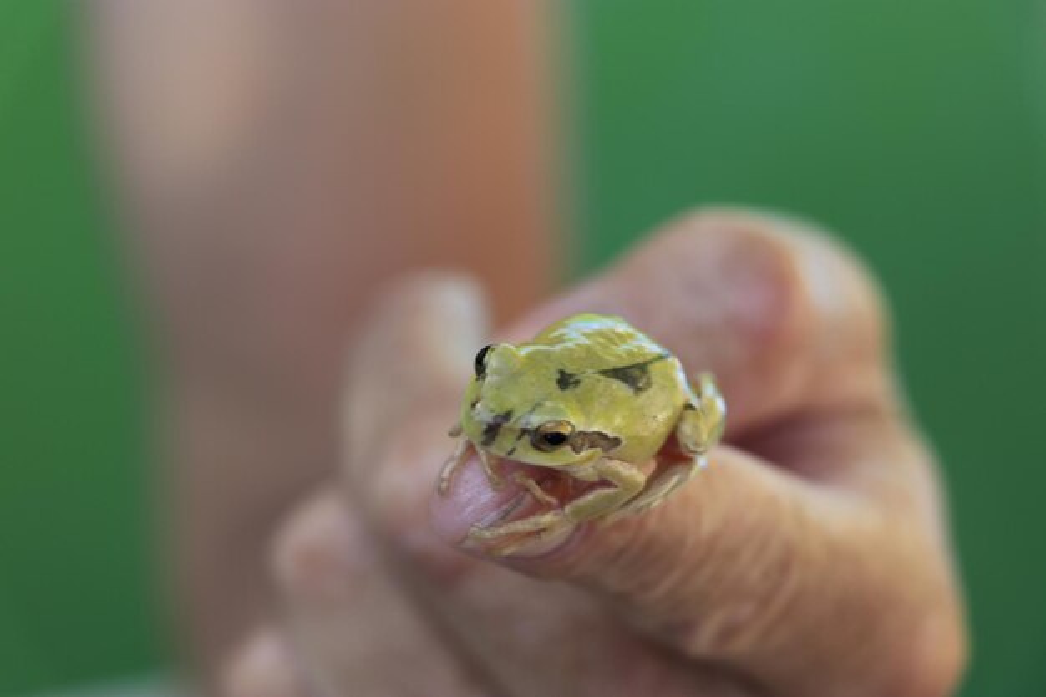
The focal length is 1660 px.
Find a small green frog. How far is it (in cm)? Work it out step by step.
Position in the image: (582, 422)
Edge pixels: (455, 452), (719, 395)
Apparent size = sqrt((719 - 455)**2 + (452 - 395)**2) = 270 px
True size ~ 3.0 cm
Distance = focal length * true size / apparent size = 1660 * 3.0 / 270 = 18.4 cm
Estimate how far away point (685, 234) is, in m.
0.253
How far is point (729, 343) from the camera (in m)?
0.246
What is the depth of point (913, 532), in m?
0.243
